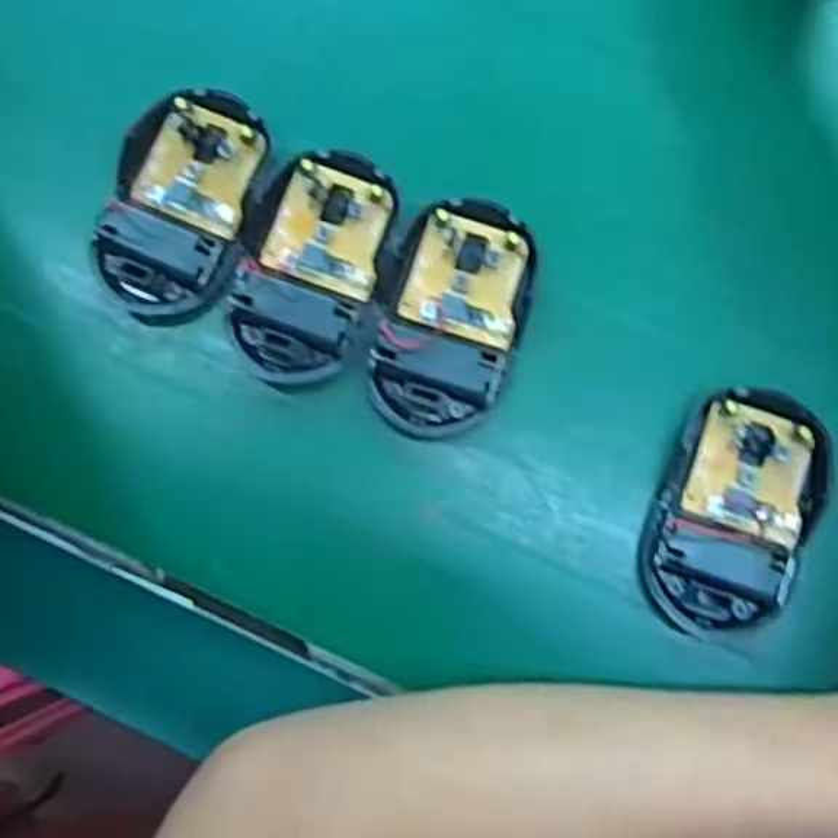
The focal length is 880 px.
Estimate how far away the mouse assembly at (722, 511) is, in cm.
35.0
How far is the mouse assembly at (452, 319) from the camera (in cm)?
36.1
